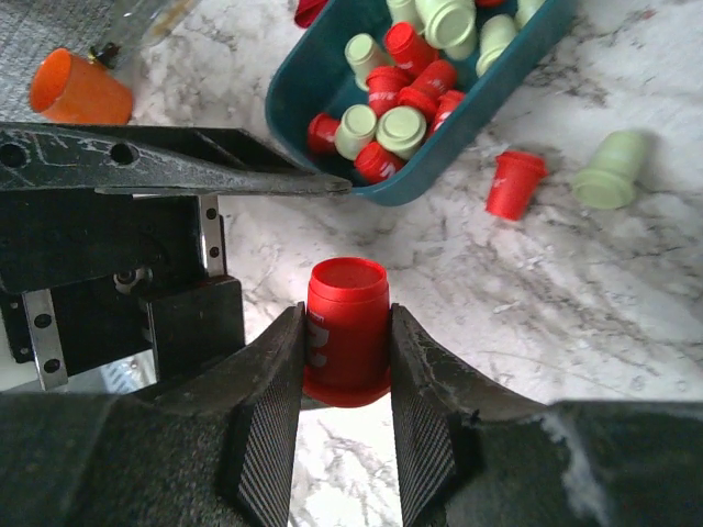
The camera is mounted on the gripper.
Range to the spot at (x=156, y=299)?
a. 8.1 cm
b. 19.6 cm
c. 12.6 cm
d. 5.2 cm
b
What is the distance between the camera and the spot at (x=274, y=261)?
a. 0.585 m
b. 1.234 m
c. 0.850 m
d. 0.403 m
d
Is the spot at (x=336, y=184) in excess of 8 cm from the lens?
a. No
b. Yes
b
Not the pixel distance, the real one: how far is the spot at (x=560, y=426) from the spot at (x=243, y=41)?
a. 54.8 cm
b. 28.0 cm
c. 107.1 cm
a
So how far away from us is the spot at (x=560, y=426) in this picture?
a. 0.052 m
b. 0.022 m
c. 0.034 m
c
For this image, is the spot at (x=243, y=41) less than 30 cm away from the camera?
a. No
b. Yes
a
